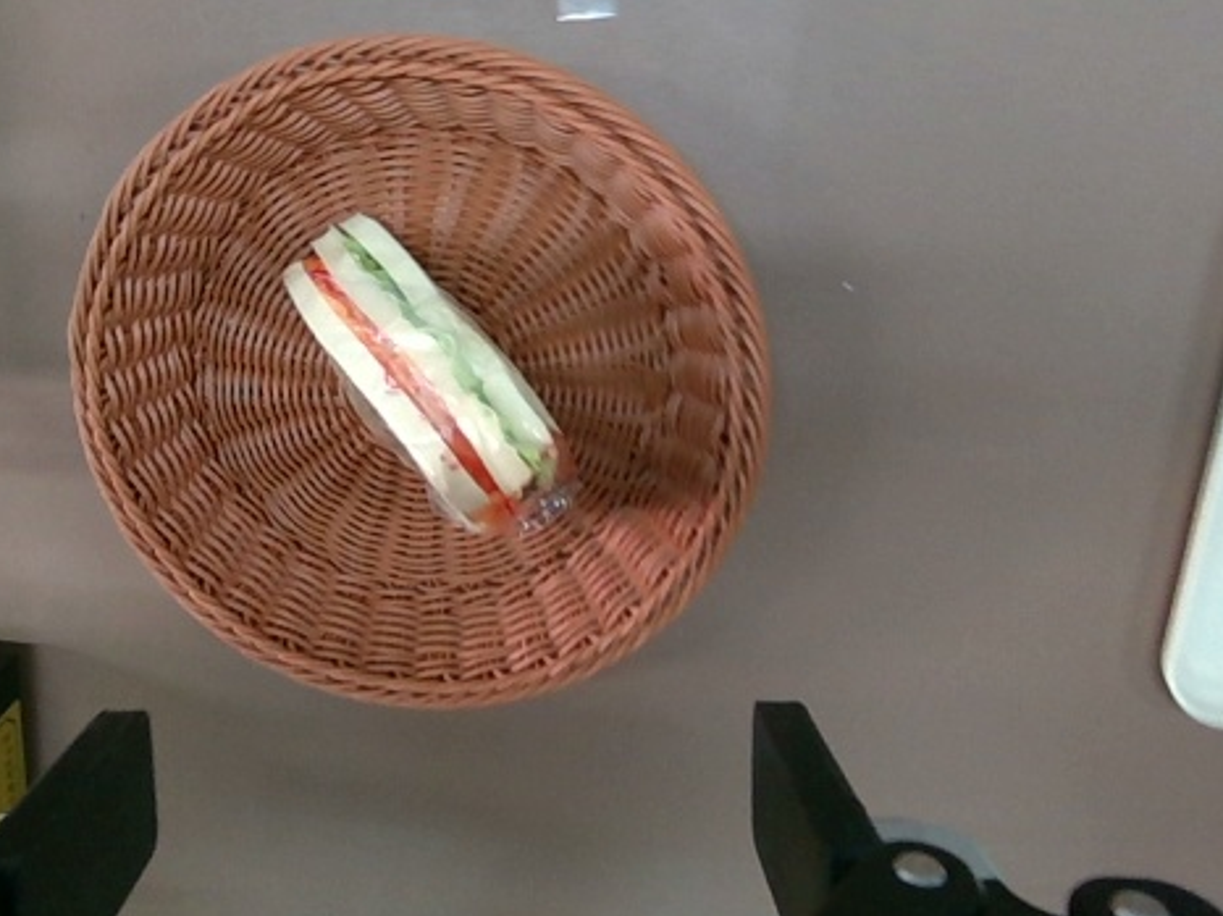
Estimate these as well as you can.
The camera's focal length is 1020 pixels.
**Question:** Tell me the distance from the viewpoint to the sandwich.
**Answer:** about 0.382 metres

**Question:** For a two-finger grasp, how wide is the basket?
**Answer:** about 0.291 metres

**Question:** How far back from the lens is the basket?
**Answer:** about 0.470 metres

